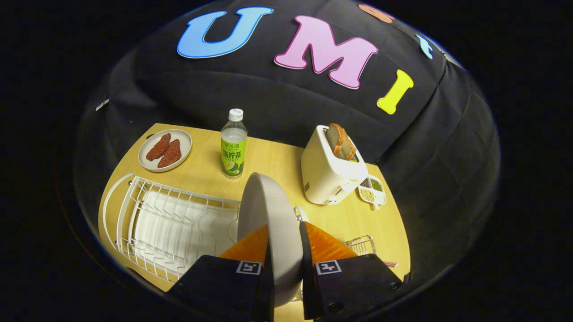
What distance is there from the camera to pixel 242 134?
28.9 centimetres

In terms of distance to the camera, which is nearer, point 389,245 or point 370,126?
point 389,245

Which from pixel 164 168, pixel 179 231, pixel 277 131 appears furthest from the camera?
pixel 277 131

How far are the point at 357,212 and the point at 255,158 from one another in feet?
1.26

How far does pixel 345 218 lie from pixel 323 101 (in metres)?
0.48

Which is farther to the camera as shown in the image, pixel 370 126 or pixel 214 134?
pixel 370 126

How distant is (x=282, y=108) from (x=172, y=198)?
0.49 m

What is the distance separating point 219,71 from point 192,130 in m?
0.27

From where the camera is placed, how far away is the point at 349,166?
318mm

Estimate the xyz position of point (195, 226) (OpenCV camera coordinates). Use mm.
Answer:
(-201, 145, 237)

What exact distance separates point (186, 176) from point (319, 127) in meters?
0.42

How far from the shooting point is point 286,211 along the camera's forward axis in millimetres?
113

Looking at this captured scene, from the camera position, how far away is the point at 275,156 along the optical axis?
492 mm

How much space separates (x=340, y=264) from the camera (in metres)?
0.06

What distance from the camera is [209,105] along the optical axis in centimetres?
44.5

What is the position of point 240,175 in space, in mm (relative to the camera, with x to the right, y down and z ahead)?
(-136, 27, 382)

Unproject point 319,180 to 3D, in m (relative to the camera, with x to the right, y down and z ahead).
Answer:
(0.069, 0.038, 0.341)

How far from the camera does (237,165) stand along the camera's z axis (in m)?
0.34

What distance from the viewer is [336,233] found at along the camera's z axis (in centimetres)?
34.5

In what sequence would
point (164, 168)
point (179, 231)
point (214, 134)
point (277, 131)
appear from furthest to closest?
point (277, 131) > point (214, 134) > point (164, 168) > point (179, 231)

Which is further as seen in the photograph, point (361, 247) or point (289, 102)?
point (289, 102)

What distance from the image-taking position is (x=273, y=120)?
0.55 meters

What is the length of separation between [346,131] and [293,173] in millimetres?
385
